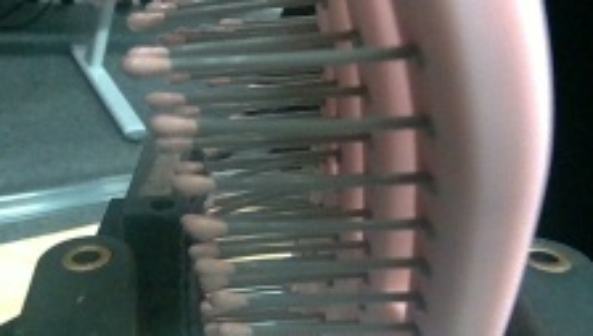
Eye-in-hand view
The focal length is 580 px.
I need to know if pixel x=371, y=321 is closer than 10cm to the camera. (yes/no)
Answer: yes
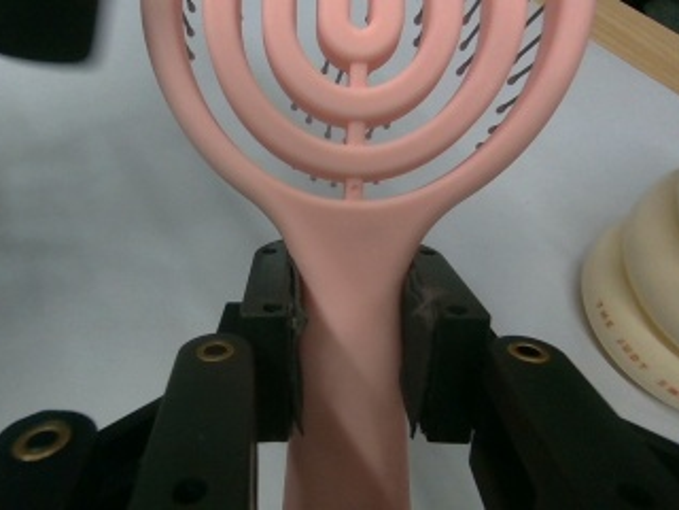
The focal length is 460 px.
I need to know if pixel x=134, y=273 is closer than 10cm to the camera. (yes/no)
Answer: no
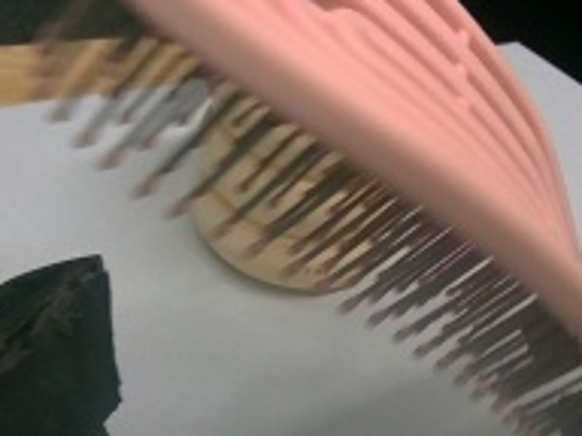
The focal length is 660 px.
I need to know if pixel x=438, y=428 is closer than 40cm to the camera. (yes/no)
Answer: yes
